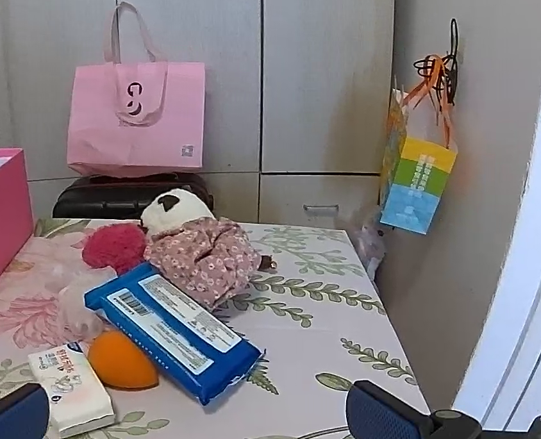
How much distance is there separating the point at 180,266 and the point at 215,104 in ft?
2.840

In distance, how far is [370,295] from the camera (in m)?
0.484

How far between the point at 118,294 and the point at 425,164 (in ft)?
2.187

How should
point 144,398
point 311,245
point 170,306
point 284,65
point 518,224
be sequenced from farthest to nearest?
1. point 284,65
2. point 518,224
3. point 311,245
4. point 170,306
5. point 144,398

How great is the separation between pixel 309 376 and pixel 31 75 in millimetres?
1067

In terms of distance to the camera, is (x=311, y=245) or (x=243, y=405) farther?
(x=311, y=245)

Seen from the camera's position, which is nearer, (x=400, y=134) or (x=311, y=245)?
(x=311, y=245)

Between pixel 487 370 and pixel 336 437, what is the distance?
0.609 metres

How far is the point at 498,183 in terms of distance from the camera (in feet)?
2.393

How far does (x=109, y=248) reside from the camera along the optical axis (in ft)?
1.377

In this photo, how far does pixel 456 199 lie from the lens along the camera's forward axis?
2.907ft

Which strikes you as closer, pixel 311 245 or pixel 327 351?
pixel 327 351

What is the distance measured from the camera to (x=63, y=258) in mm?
499

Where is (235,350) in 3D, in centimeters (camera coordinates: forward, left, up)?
(35.6, 2.6, -9.9)

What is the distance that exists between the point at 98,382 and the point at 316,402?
0.159 m

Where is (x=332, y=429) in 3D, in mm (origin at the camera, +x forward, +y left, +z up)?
(310, -47, -143)

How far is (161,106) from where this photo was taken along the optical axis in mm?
1050

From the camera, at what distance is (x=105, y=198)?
1029 millimetres

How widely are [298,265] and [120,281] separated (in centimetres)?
21.8

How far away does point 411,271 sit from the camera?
109.5cm

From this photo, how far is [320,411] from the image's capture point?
327mm

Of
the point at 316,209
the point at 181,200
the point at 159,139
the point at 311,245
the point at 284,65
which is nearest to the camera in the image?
the point at 181,200

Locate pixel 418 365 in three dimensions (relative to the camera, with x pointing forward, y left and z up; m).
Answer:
(1.009, -0.341, -0.315)
